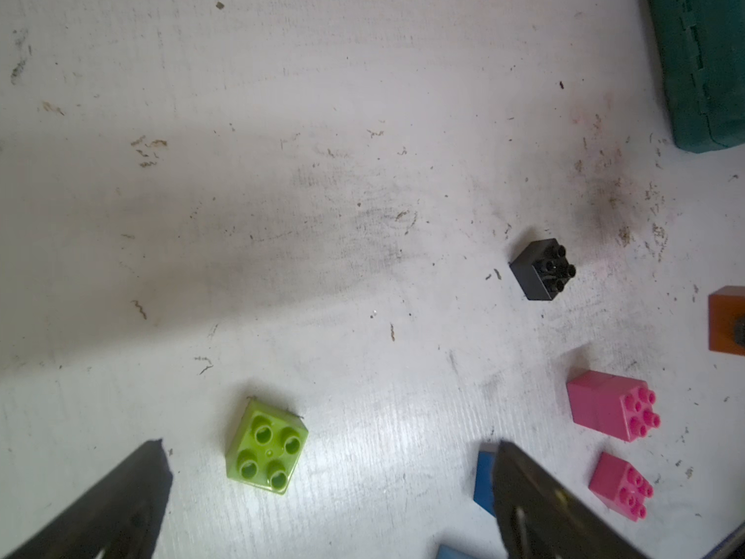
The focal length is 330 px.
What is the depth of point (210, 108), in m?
0.184
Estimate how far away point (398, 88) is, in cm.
22.4
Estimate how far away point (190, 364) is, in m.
0.173
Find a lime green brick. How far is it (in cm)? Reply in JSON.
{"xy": [264, 452], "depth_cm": 16.3}
